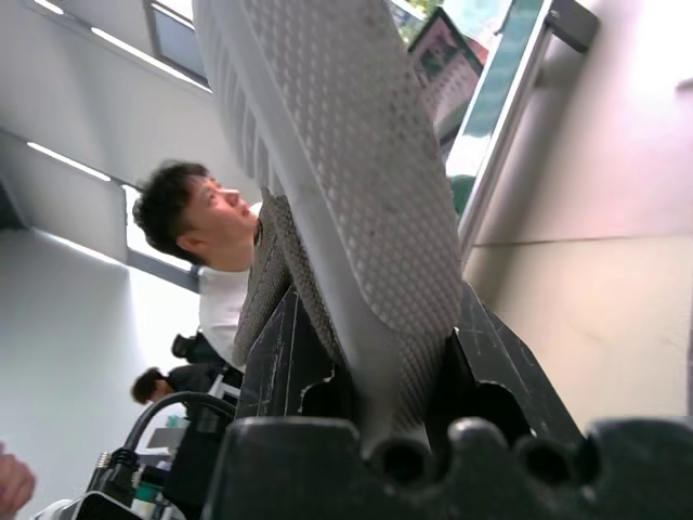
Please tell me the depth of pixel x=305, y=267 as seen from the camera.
Approximately 2.6 in.
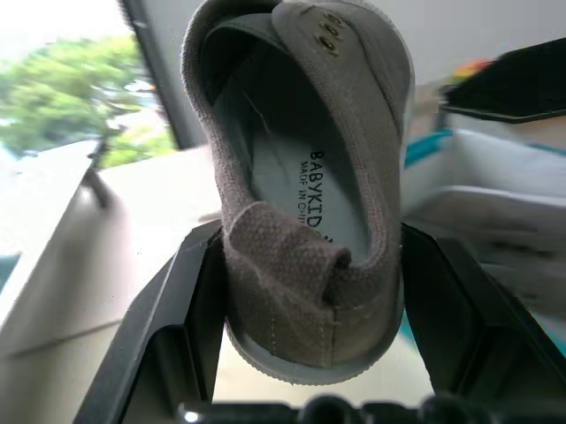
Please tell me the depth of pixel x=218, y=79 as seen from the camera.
Approximately 3.9 in.
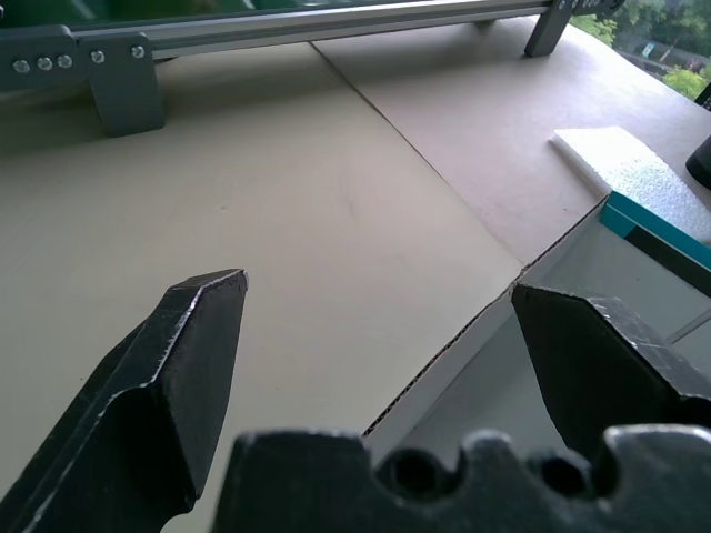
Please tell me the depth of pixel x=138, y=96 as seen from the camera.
Approximately 11.6 in.
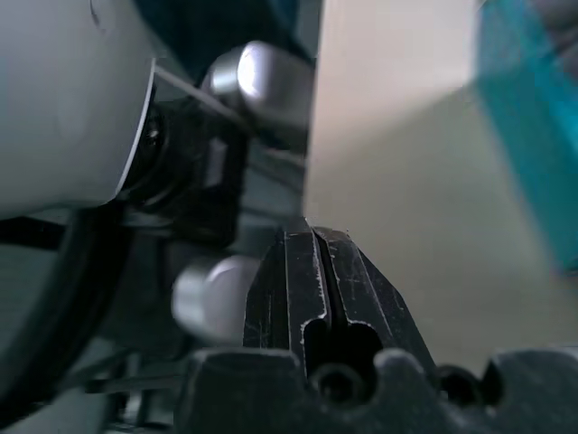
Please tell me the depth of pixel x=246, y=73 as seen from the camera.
Approximately 14.1 in.
